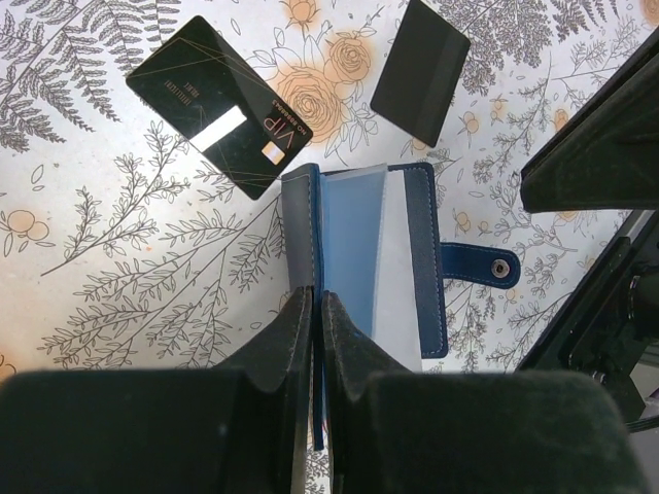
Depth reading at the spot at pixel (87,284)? ~0.185 m.
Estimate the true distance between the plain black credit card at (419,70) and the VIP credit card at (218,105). ~0.134 m.
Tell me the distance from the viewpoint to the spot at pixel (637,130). ~0.129 m.
